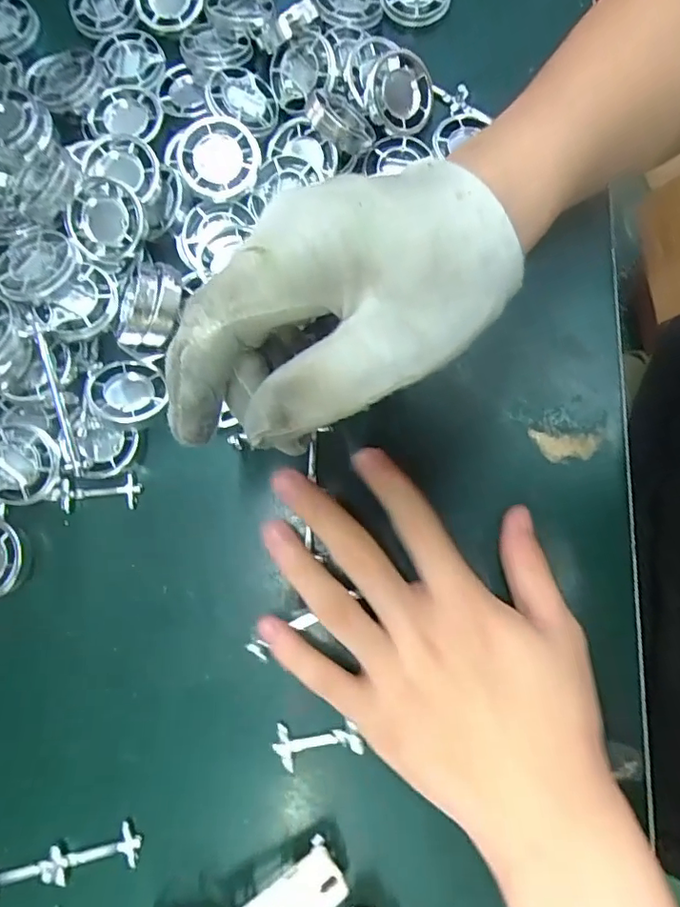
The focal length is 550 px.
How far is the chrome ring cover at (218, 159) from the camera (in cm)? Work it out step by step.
Edges: (218, 116), (218, 202)
Physical size: about 4.3 cm
Apparent size = 202 - 116 = 86 px
Distance from the camera = focal length * physical size / apparent size = 550 * 4.3 / 86 = 27.5 cm
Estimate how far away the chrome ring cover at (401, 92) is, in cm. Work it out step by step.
Edges: (401, 50), (401, 135)
Physical size: about 4.6 cm
Apparent size = 135 - 50 = 85 px
Distance from the camera = focal length * physical size / apparent size = 550 * 4.6 / 85 = 29.8 cm
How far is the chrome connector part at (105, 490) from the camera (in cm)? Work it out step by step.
Edges: (58, 496), (142, 490)
Physical size: about 4.1 cm
Apparent size = sqrt((142 - 58)^2 + (496 - 490)^2) = 84 px
Distance from the camera = focal length * physical size / apparent size = 550 * 4.1 / 84 = 26.8 cm
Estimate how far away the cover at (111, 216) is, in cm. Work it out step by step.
Edges: (104, 177), (104, 266)
Physical size: about 4.4 cm
Apparent size = 266 - 177 = 89 px
Distance from the camera = focal length * physical size / apparent size = 550 * 4.4 / 89 = 27.2 cm
